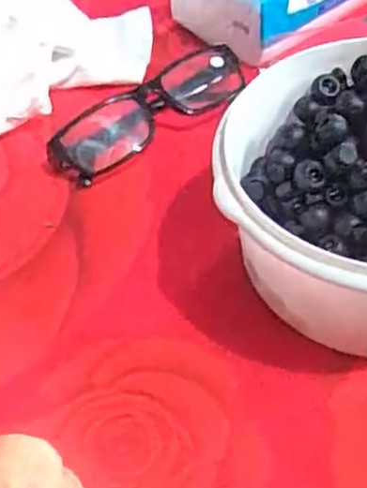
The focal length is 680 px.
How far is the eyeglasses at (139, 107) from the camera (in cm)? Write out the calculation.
Edges: (51, 169), (236, 57)
Real size ≈ 13.3 cm
Apparent size = √((236 - 51)² + (169 - 57)²) = 216 px
Distance = focal length × real size / apparent size = 680 × 13.3 / 216 = 41.9 cm
